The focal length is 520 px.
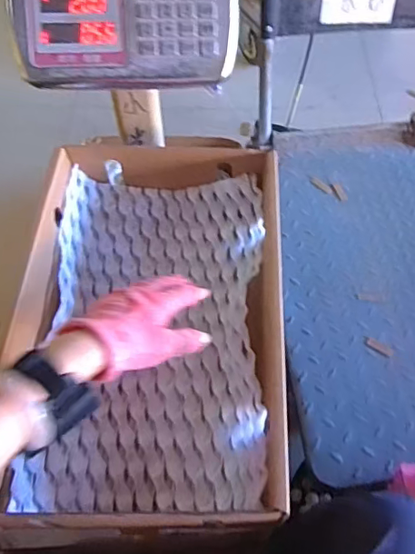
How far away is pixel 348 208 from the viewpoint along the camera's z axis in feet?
3.145

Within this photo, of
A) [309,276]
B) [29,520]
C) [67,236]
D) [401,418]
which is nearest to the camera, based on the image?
[29,520]

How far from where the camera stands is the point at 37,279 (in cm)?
57.7

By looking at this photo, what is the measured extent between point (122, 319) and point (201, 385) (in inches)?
7.08

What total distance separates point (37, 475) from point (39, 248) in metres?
0.226

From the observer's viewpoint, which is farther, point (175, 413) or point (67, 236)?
point (67, 236)

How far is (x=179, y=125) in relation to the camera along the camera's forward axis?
5.342ft

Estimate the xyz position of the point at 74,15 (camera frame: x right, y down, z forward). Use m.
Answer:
(-0.142, -0.283, 0.556)

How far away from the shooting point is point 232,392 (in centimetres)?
57.7

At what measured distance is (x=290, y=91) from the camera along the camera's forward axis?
1092mm

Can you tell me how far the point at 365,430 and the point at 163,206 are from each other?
0.433 metres

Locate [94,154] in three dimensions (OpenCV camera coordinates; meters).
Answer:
(-0.141, -0.158, 0.670)

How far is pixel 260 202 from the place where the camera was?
0.654 metres

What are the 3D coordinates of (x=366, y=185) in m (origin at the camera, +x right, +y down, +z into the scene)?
(0.311, -0.180, 0.982)

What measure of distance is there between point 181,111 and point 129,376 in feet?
3.883

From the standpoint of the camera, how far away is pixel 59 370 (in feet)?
1.324

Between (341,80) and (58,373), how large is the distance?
118.0cm

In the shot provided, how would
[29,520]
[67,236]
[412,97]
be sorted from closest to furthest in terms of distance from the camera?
1. [29,520]
2. [67,236]
3. [412,97]

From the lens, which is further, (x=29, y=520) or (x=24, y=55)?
(x=24, y=55)

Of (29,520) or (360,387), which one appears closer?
(29,520)

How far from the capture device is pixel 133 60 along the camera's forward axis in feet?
1.844

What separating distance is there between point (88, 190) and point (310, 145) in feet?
1.711

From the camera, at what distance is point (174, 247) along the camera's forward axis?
68.4 centimetres
